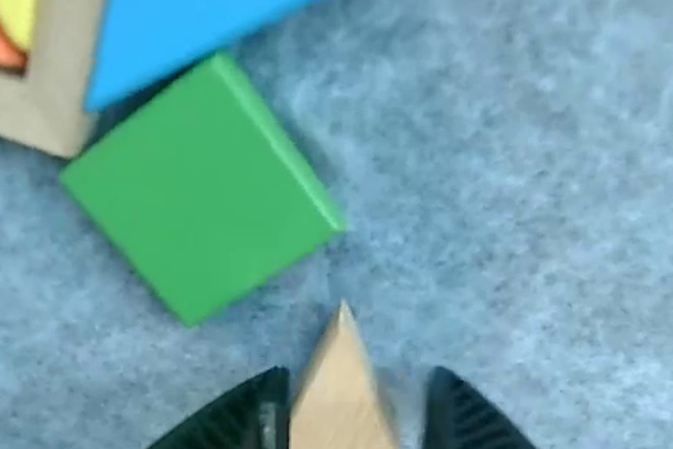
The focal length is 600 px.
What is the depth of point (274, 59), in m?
0.10
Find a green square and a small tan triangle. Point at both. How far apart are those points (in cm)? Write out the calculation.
Green square: pixel (200, 188), depth ≈ 10.2 cm
Small tan triangle: pixel (344, 428), depth ≈ 12.2 cm
Offset in the image plane ≈ 5.2 cm
Depth offset = 12.2 − 10.2 = 2.0 cm
Total distance = √(offset in the image plane² + depth offset²) = √(5.2² + 2.0²) = 5.6 cm
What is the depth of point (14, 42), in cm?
9.3
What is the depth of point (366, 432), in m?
0.12
